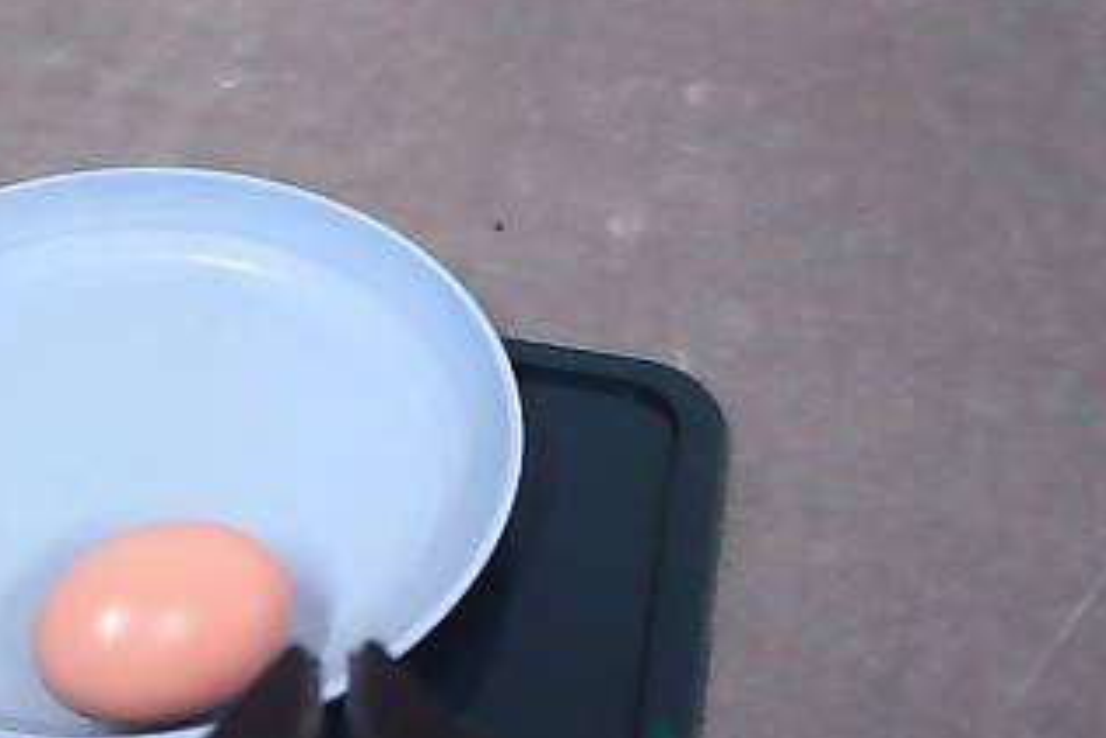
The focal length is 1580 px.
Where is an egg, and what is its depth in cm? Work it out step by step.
Location: (169, 613)
Endpoints: (36, 622), (288, 622)
Size in the image = 288 - 36 = 252 px
True size: about 5.5 cm
Depth = focal length * true size / size in the image = 1580 * 5.5 / 252 = 34.5 cm
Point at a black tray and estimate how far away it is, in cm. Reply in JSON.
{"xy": [565, 662], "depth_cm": 38.2}
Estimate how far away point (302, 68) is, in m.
0.585
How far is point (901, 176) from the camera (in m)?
0.536
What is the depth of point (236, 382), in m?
0.445
